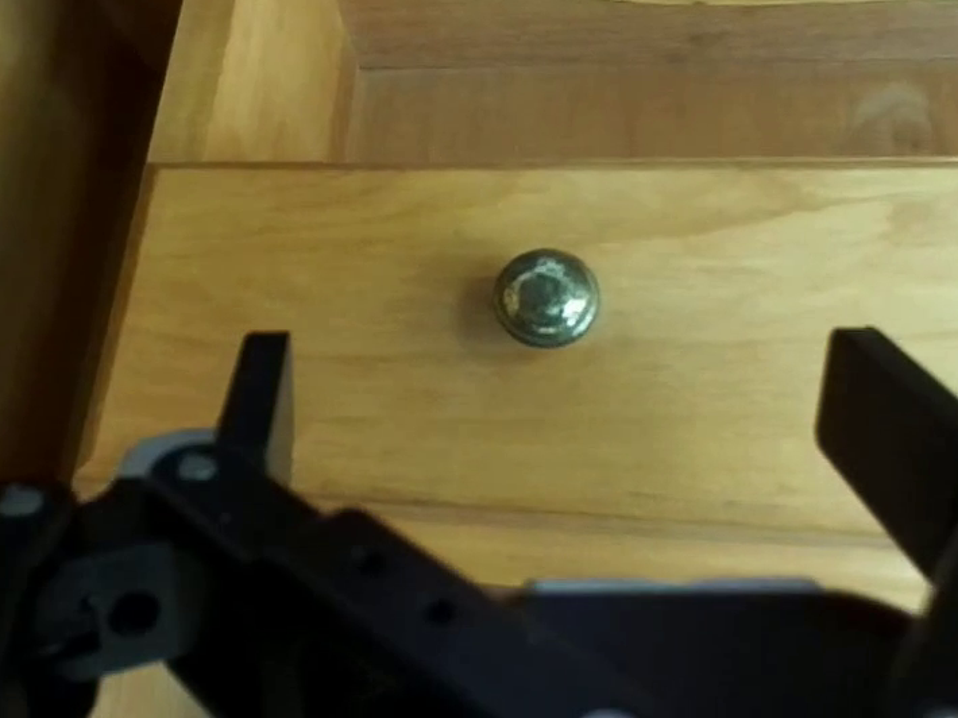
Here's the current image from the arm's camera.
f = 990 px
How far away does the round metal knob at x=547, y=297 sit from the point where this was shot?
Somewhere near 8.1 inches.
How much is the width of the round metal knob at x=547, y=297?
Just about 0.9 inches.
